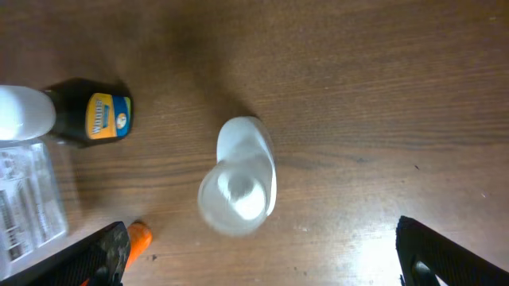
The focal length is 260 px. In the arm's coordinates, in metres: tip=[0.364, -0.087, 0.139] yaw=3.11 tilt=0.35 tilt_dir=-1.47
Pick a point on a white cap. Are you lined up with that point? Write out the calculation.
White cap: pixel (27, 108)
Where the gripper would land: (260, 165)
Offset right in the image ≈ -0.125 m
Offset up in the image ≈ 0.049 m
Image right, in the arm's axes = (cos(yaw), sin(yaw)) = (cos(3.11), sin(3.11)) = (-1.000, 0.032)
Image up, in the arm's axes = (-sin(yaw), cos(yaw)) = (-0.032, -1.000)
Move = offset right × image right + offset up × image up = -0.125 × (-1.000, 0.032) + 0.049 × (-0.032, -1.000) = (0.123, -0.053) m
New position = tip + move = (0.364, -0.087) + (0.123, -0.053) = (0.487, -0.140) m
Distance to move = √(0.123² + (-0.053)²) = 0.134 m
Lined up (within 0.02 m)? 0.134 ≥ 0.02, so no
